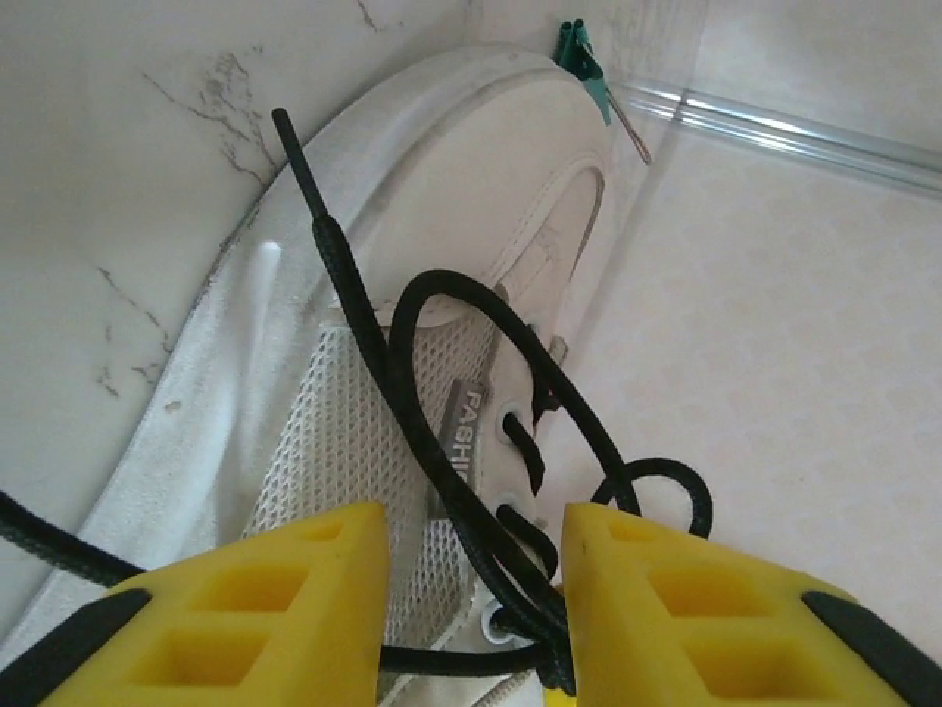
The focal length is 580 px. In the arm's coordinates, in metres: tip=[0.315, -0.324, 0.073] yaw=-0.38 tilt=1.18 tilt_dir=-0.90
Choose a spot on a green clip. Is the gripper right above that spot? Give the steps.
Green clip: pixel (574, 58)
Where the gripper would land: (474, 530)
Offset right in the image ≈ 0.191 m
Offset up in the image ≈ -0.030 m (as if seen from straight overhead; perspective puts the point's pixel above the landing spot)
Image right, in the arm's axes = (cos(yaw), sin(yaw)) = (cos(-0.38), sin(-0.38)) = (0.929, -0.371)
Image up, in the arm's axes = (-sin(yaw), cos(yaw)) = (0.371, 0.929)
Move = offset right · image right + offset up · image up = 0.191 · (0.929, -0.371) + (-0.030) · (0.371, 0.929) = (0.166, -0.099) m
Goal = tip + move = (0.315, -0.324) + (0.166, -0.099) = (0.481, -0.423) m
Distance to move = √(0.166² + (-0.099)²) = 0.193 m
Lined up (within 0.02 m)? 0.193 ≥ 0.02, so no
